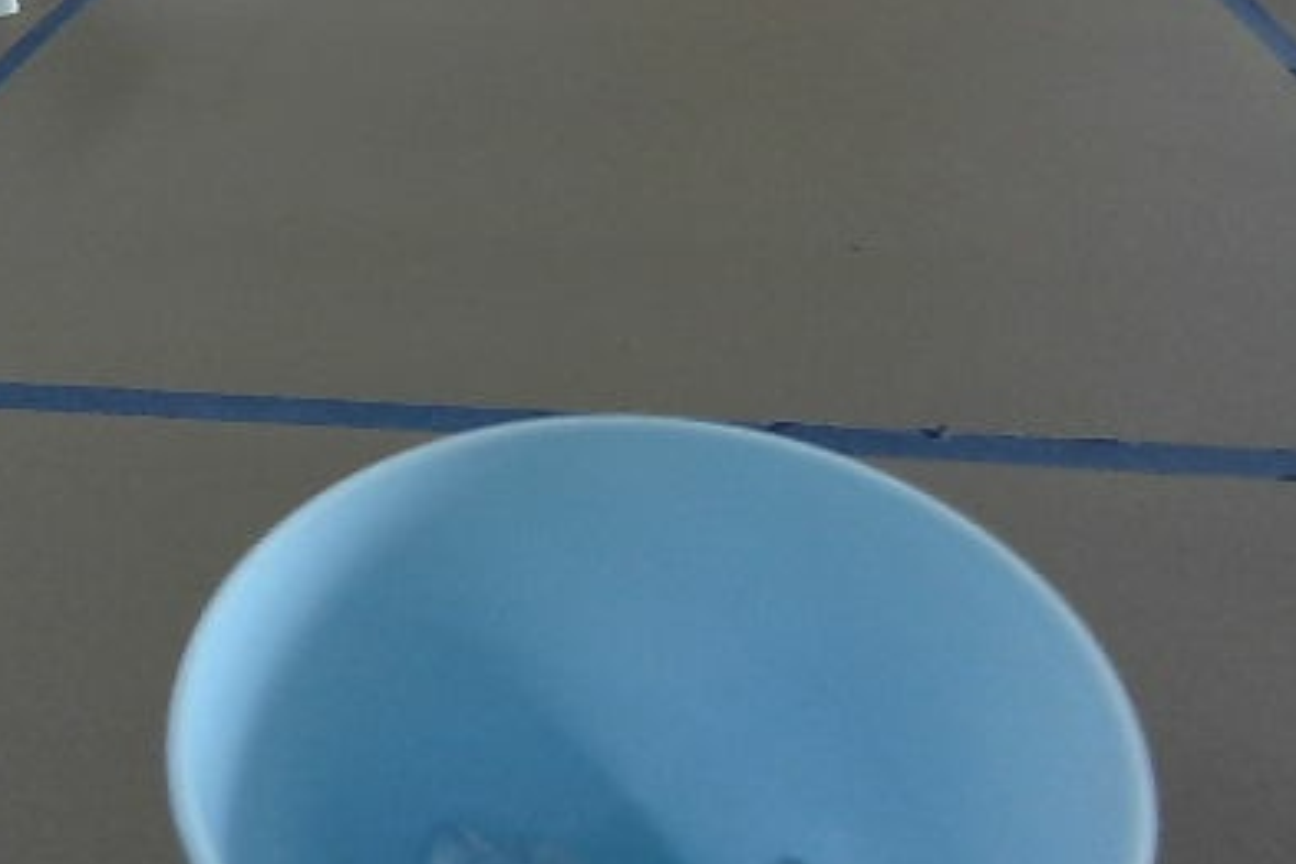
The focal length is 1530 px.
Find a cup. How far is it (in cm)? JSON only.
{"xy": [690, 654], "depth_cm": 16.7}
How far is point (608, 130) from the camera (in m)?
0.440
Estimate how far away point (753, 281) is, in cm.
36.1
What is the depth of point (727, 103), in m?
0.454
